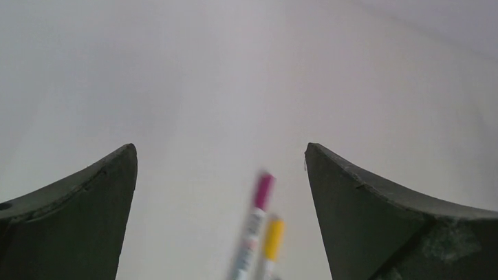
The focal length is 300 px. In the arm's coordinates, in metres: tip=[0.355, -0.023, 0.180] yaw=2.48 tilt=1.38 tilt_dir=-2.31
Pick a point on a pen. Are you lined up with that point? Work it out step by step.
Pen: pixel (247, 249)
Where the gripper would land, going straight down: (163, 210)
Gap right in the picture ~ 0.089 m
Gap up in the picture ~ -0.033 m
Picture right, in the arm's axes = (cos(yaw), sin(yaw)) = (cos(2.48), sin(2.48)) = (-0.789, 0.614)
Picture up, in the arm's axes = (-sin(yaw), cos(yaw)) = (-0.614, -0.789)
Move = gap right * picture right + gap up * picture up = 0.089 * (-0.789, 0.614) + (-0.033) * (-0.614, -0.789) = (-0.050, 0.081) m
Target = tip + move = (0.355, -0.023) + (-0.050, 0.081) = (0.305, 0.058) m
Distance to move = sqrt((-0.050)**2 + 0.081**2) = 0.095 m
Lined up (within 0.02 m)? 0.095 >= 0.02, so no
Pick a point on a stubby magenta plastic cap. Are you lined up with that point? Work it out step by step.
Stubby magenta plastic cap: pixel (266, 180)
Where the gripper would land, going straight down: (163, 210)
Gap right in the picture ~ 0.113 m
Gap up in the picture ~ 0.039 m
Picture right, in the arm's axes = (cos(yaw), sin(yaw)) = (cos(2.48), sin(2.48)) = (-0.789, 0.614)
Picture up, in the arm's axes = (-sin(yaw), cos(yaw)) = (-0.614, -0.789)
Move = gap right * picture right + gap up * picture up = 0.113 * (-0.789, 0.614) + 0.039 * (-0.614, -0.789) = (-0.113, 0.039) m
Target = tip + move = (0.355, -0.023) + (-0.113, 0.039) = (0.242, 0.016) m
Distance to move = sqrt((-0.113)**2 + 0.039**2) = 0.120 m
Lined up (within 0.02 m)? 0.120 >= 0.02, so no
